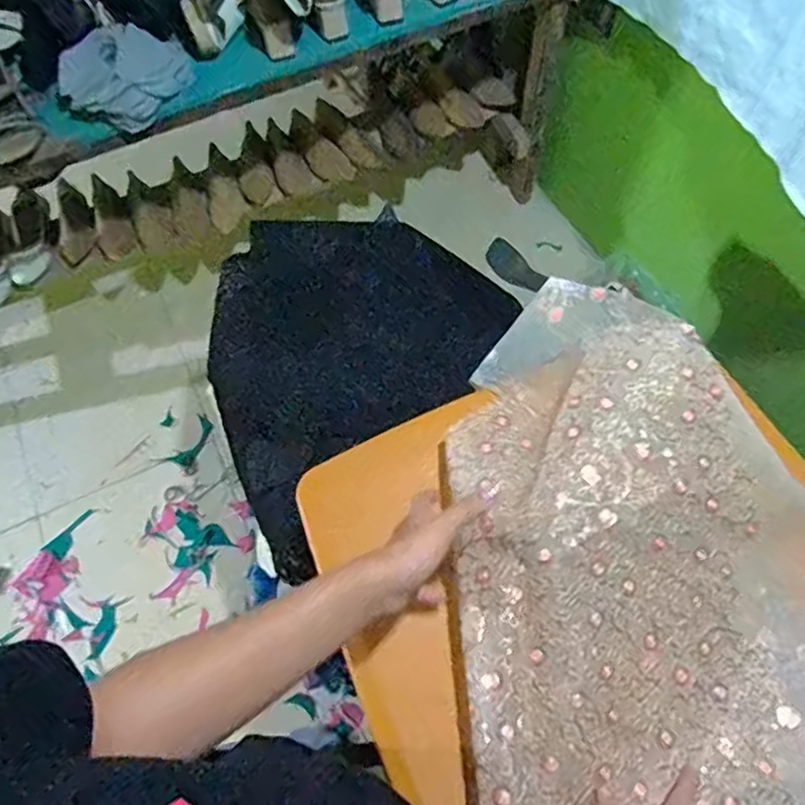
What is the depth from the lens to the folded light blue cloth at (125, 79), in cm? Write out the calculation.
Edges: (62, 51), (175, 97)
True size across the view: about 19.7 cm
Size in the image = sqrt((175 - 62)^2 + (97 - 51)^2) = 122 px
Focal length: about 660 px
Distance from the camera = focal length * true size / size in the image = 660 * 19.7 / 122 = 106.6 cm
